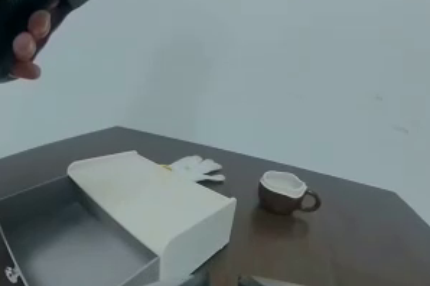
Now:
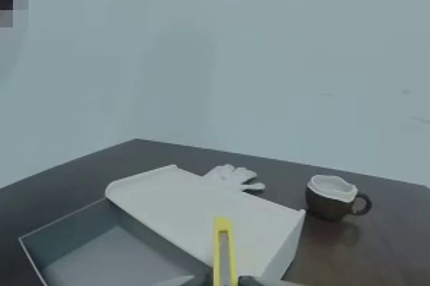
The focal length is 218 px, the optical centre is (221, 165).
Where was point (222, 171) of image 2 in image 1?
[189, 161]
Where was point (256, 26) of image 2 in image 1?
[237, 25]
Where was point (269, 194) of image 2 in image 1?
[224, 186]
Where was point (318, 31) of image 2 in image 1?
[297, 33]
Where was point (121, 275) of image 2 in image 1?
[72, 242]
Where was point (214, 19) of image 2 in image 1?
[198, 15]
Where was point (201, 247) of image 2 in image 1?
[130, 221]
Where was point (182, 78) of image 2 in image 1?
[164, 70]
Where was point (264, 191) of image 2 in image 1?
[222, 183]
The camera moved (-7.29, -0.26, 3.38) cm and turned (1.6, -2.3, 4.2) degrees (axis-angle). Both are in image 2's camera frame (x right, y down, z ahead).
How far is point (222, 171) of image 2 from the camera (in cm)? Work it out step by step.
Same point in image 1: (189, 161)
Lens distortion: small
Corrected for the turn = (189, 161) rotated by (-1.6, 2.3, -4.2) degrees = (198, 169)
Disparity in x = 198 − 222 = -24 px
Pixels from centre = 198 − 221 = -23 px
Depth = (focal length × move right − pixels from centre × move ahead) / disparity = (218 × (-7.29) − (-23) × 3.38) / (-24) = (-1589.22 − (-77.74)) / (-24) = -1511.48 / (-24) = 63.0 cm
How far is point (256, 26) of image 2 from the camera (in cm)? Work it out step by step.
Same point in image 1: (237, 25)
Lens distortion: too large to triangulate
Depth ≈ 70.7 cm
